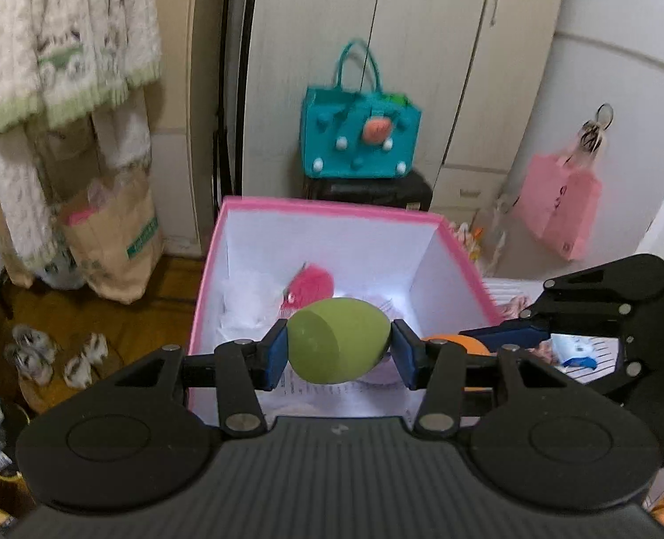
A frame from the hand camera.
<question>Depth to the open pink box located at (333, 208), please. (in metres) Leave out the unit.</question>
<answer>0.287</answer>
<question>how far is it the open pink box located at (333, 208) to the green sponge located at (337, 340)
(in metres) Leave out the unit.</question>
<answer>0.179</answer>
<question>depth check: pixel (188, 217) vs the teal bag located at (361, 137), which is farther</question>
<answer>pixel (188, 217)</answer>
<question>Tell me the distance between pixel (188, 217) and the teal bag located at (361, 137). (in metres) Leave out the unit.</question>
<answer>0.734</answer>
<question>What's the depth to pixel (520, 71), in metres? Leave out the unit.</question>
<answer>0.872</answer>
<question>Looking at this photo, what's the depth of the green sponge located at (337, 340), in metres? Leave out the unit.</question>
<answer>0.127</answer>
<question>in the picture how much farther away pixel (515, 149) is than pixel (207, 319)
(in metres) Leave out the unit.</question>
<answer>0.904</answer>
